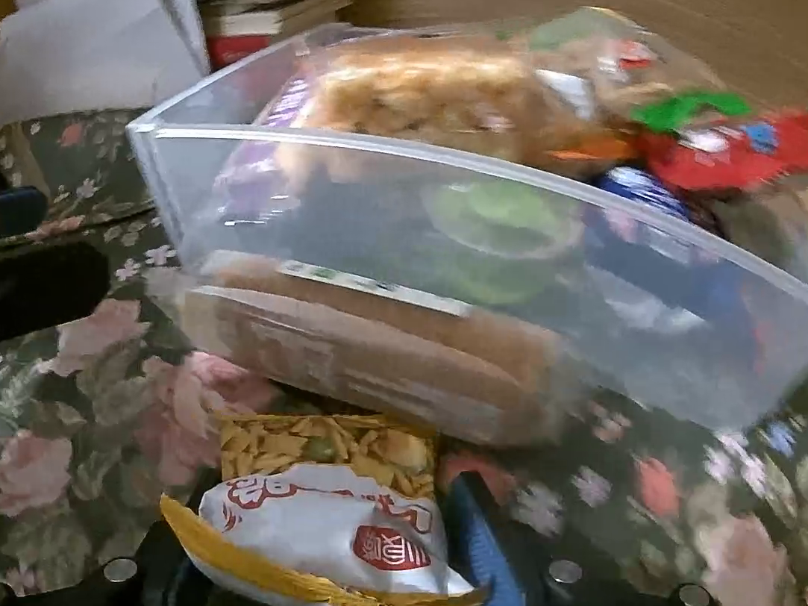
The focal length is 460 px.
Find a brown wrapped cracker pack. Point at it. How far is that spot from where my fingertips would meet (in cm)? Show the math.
Where the fingertips would meet: pixel (344, 496), depth ≈ 12.9 cm
Brown wrapped cracker pack: pixel (390, 353), depth ≈ 11.7 cm
Ahead = object depth − fingertip depth = 11.7 − 12.9 = -1.2 cm
Right of the fingertips ≈ 1.2 cm
Down from the fingertips ≈ -4.0 cm
Total distance = √(ahead² + right² + down²) = √((-1.2)² + 1.2² + (-4.0)²) = 4.3 cm
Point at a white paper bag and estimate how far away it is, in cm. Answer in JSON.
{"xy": [99, 39], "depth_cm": 23.8}
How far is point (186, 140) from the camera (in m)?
0.137
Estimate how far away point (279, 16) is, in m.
0.225
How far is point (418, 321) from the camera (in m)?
0.118
